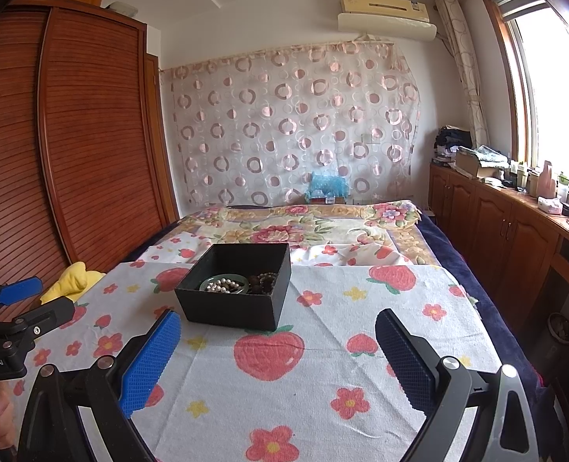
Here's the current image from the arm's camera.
The camera is separated from the spot at pixel (215, 142) by 2.09 m.
Seen from the camera, of the spot at pixel (350, 71) and the spot at pixel (249, 189) the further one is the spot at pixel (249, 189).
In camera coordinates, the spot at pixel (109, 140) has a depth of 0.89 m.
